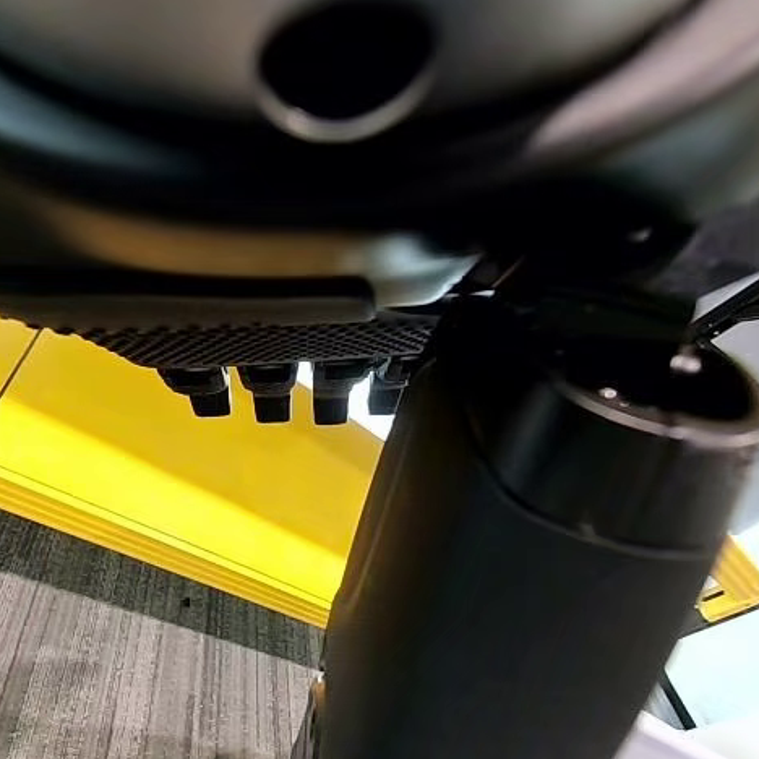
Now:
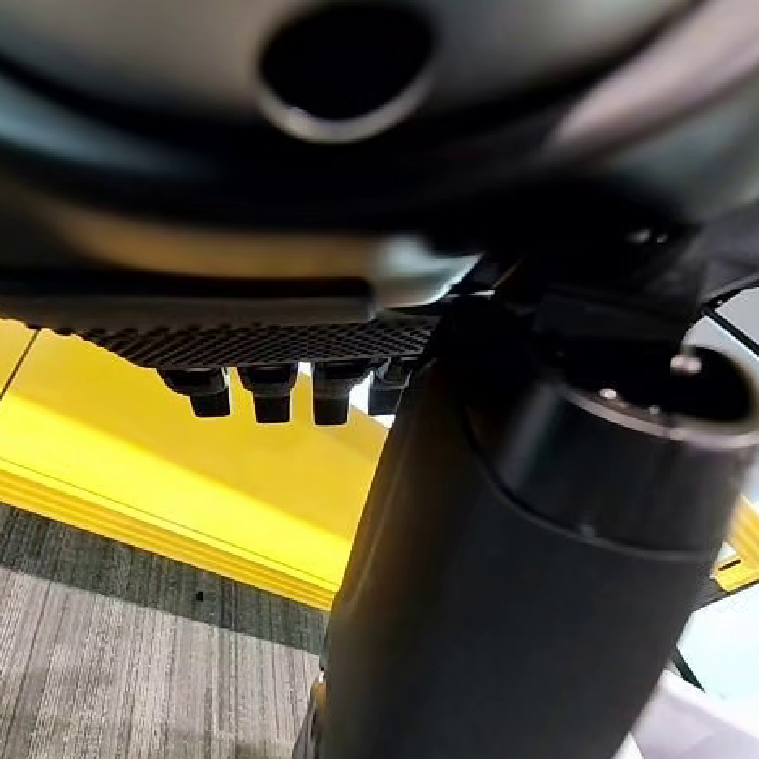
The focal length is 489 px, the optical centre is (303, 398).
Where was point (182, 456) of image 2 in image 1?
[174, 465]
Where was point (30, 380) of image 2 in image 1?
[27, 385]
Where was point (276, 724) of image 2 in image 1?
[257, 733]
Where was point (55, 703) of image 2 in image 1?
[38, 704]
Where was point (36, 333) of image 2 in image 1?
[36, 333]
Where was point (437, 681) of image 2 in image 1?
on the gripper
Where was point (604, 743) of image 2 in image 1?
on the gripper
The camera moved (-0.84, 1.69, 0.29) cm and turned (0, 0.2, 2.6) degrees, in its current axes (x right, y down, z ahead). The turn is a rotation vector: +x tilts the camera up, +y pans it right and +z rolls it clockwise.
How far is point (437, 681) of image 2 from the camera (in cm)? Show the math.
Same point in image 1: it moves with the camera, so can't triangulate
Depth ~ 7.0 cm
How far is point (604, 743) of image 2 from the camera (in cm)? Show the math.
Same point in image 1: it moves with the camera, so can't triangulate
Depth ~ 6.8 cm
